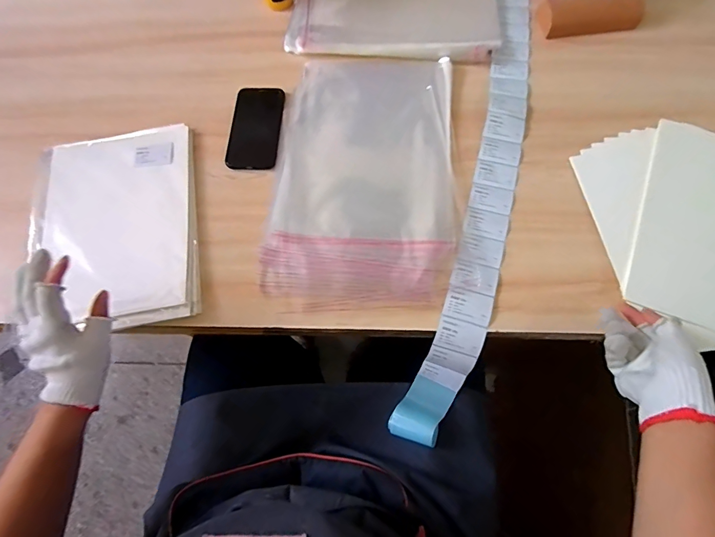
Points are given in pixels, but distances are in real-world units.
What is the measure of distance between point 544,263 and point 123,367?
124.2cm

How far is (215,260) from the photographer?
1.788 ft

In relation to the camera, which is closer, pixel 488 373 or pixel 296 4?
pixel 296 4

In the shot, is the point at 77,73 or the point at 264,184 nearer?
the point at 264,184

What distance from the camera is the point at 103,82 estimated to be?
2.158ft

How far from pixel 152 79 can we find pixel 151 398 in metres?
0.985

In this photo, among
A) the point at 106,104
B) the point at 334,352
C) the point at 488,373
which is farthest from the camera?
the point at 488,373

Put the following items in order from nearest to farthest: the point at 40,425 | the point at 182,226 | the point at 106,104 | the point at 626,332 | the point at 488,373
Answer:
1. the point at 40,425
2. the point at 626,332
3. the point at 182,226
4. the point at 106,104
5. the point at 488,373

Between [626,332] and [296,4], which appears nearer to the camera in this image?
[626,332]

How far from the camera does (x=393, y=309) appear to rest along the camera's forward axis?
0.528m

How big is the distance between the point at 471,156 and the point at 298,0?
1.354 ft

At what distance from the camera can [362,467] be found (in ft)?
1.636

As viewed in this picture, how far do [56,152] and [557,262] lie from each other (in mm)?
744

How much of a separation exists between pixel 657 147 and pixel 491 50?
289mm

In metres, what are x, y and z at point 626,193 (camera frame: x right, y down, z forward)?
(0.367, -0.102, 0.547)

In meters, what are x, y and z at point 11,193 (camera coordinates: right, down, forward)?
(-0.549, -0.119, 0.634)

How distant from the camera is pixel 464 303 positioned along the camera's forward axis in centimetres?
51.4

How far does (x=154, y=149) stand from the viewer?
60.8 cm

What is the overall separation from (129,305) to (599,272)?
60.7cm

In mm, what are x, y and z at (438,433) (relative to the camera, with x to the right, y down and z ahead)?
(108, 219, 531)

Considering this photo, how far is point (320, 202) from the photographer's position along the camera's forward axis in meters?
0.567

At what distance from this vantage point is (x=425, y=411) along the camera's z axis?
54.5 cm

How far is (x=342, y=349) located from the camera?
1.052 meters
